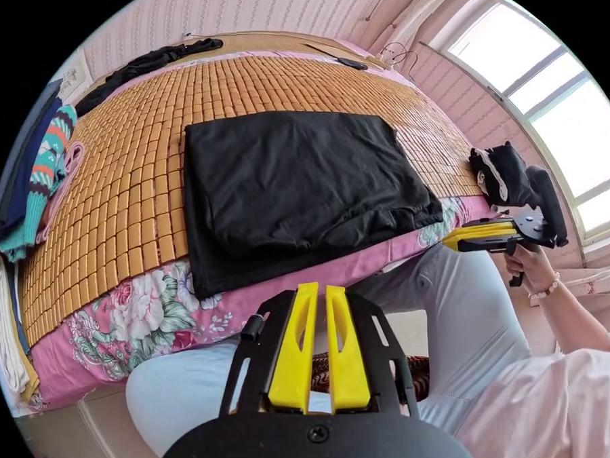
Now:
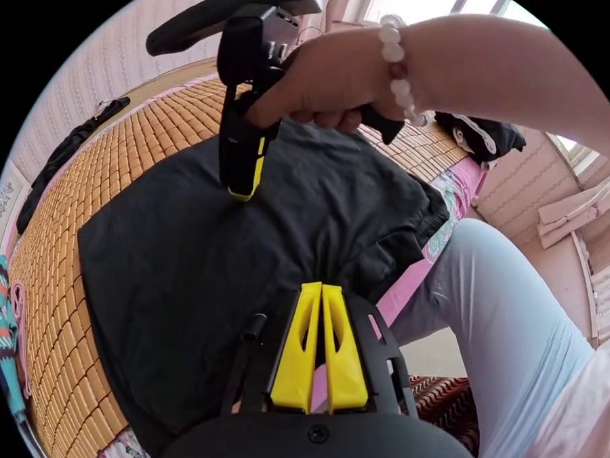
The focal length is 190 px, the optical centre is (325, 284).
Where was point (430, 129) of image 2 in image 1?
[459, 164]
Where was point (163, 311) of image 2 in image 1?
[256, 193]
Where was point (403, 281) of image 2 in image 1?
[398, 241]
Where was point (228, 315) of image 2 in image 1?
[298, 210]
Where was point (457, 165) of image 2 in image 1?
[468, 197]
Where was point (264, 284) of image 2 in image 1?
[322, 204]
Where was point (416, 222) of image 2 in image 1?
[416, 210]
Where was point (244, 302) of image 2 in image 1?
[309, 207]
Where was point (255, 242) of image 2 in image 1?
[323, 182]
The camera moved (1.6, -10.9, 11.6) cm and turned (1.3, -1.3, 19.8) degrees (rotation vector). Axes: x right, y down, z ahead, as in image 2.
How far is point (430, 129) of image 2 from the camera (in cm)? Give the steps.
Match in image 1: (459, 164)
Lens distortion: too large to triangulate
Depth by eye ≈ 41.0 cm
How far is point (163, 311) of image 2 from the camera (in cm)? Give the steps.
Match in image 1: (256, 193)
Lens distortion: too large to triangulate
Depth by eye ≈ 13.3 cm
